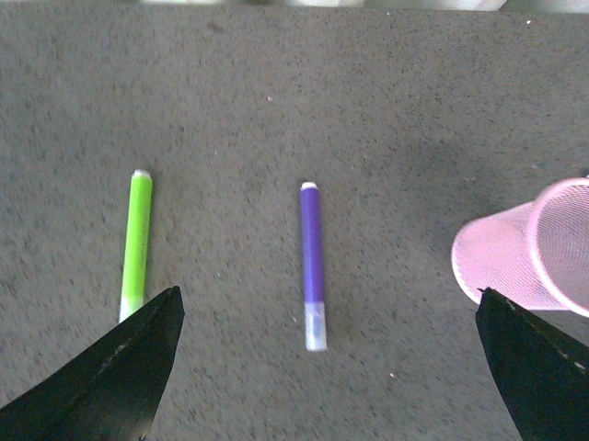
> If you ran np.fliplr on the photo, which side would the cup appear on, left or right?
Left.
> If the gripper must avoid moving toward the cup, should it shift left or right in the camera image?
Left.
